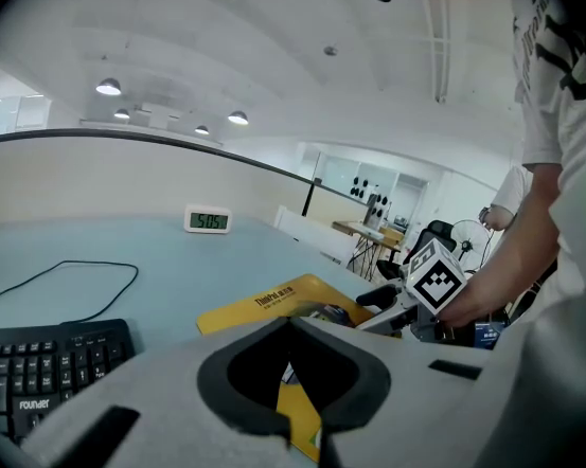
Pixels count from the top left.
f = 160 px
how far away is point 378,146 from the camera in this shot -> The distance between the lens and point 378,146 is 9.1 feet.
is the camera less than 4 feet away from point 344,230 -> no
What's the additional depth of point 244,97 compared with point 359,297? -> Relative to the camera, point 244,97 is deeper than point 359,297 by 12.2 feet.
Report the point-to-point distance between point 378,146 and point 344,230. -> The segment joining point 378,146 and point 344,230 has a length of 7.8 feet.
As seen in the photo, which lies farther from the camera: point 185,183 or point 405,114? -> Comparing point 185,183 with point 405,114, the object at greater depth is point 405,114.
